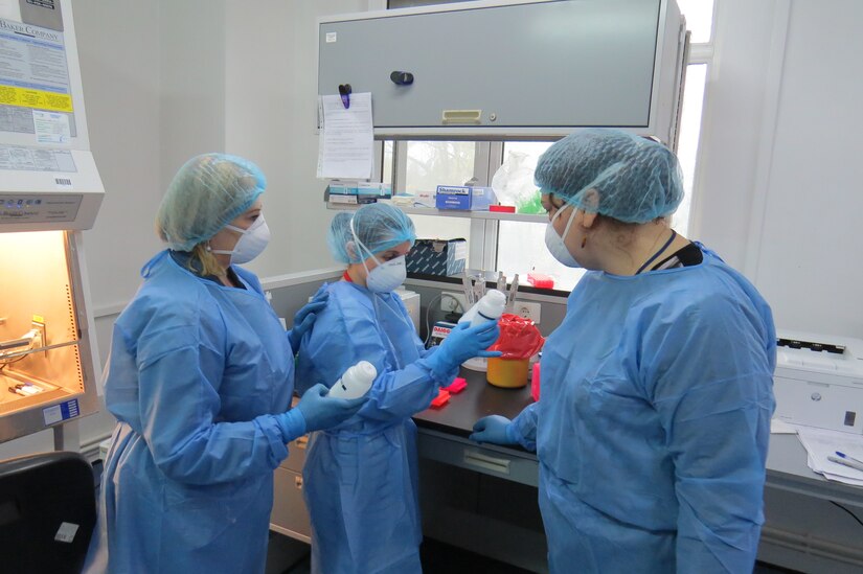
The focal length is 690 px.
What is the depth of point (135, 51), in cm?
277.7
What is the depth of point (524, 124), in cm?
194.6
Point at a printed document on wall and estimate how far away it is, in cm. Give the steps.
Location: (345, 137)
Edges: (345, 177), (350, 94)
Size in the image = √((350 - 345)² + (177 - 94)²) = 83 px
Real size ≈ 26.0 cm
Depth = focal length · real size / size in the image = 690 · 26.0 / 83 = 216.1 cm
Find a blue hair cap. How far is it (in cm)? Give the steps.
Location: (612, 175)
Edges: (538, 162), (682, 187)
Size in the image = √((682 - 538)² + (187 - 162)²) = 146 px
Real size ≈ 27.5 cm
Depth = focal length · real size / size in the image = 690 · 27.5 / 146 = 130.0 cm
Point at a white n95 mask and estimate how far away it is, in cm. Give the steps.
Location: (383, 270)
Edges: (350, 219), (396, 287)
Size in the image = √((396 - 350)² + (287 - 219)²) = 82 px
Real size ≈ 20.9 cm
Depth = focal length · real size / size in the image = 690 · 20.9 / 82 = 175.9 cm
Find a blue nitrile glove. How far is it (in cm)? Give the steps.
Location: (317, 412)
Edges: (280, 426), (366, 396)
Size in the image = √((366 - 280)² + (426 - 396)²) = 91 px
Real size ≈ 19.6 cm
Depth = focal length · real size / size in the image = 690 · 19.6 / 91 = 148.6 cm
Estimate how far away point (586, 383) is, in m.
1.32
